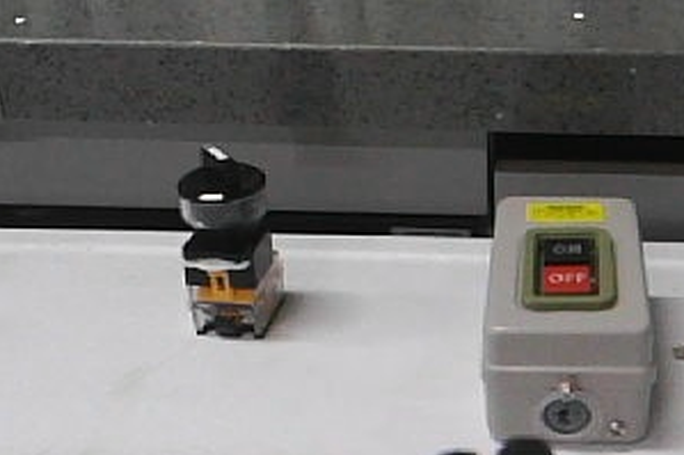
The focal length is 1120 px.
**Question:** The grey switch box — how wide is it in reality?
**Answer:** approximately 56 mm

